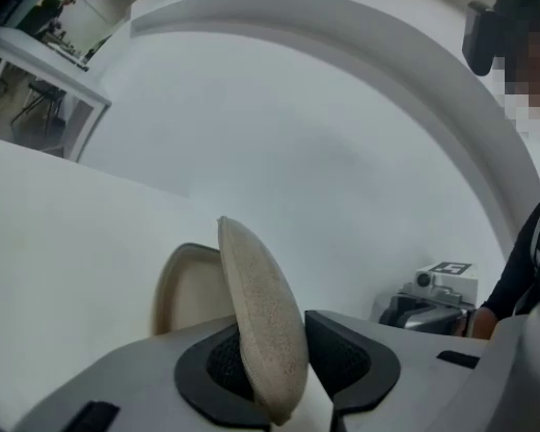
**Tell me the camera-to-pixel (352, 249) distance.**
12.0 in.

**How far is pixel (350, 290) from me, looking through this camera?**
11.5 in.

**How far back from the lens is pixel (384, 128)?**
12.5 in.

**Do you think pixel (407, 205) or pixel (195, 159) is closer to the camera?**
Pixel (407, 205).

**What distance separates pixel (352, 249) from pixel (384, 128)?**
12.5 in.

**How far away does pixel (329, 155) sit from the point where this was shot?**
13.3 in.

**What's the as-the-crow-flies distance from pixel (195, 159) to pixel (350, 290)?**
19.9 in.

